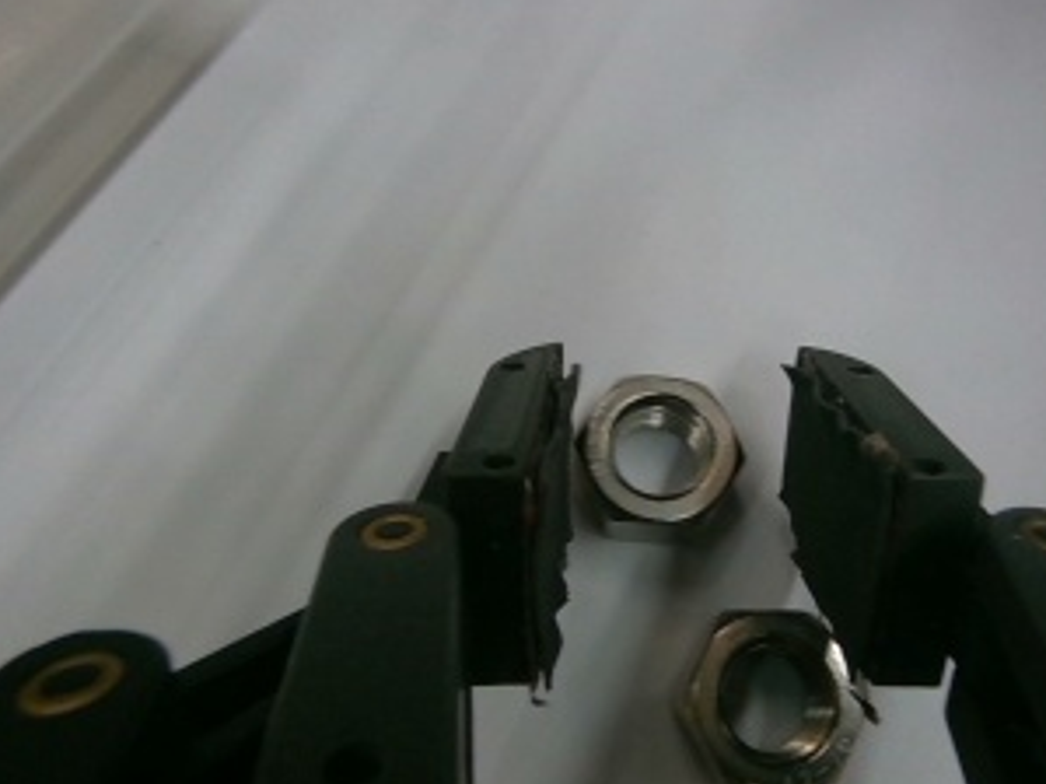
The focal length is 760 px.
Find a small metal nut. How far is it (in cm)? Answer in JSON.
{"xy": [795, 768], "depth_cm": 9.0}
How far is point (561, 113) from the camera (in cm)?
13.9
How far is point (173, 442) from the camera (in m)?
0.112
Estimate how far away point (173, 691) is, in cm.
5.7
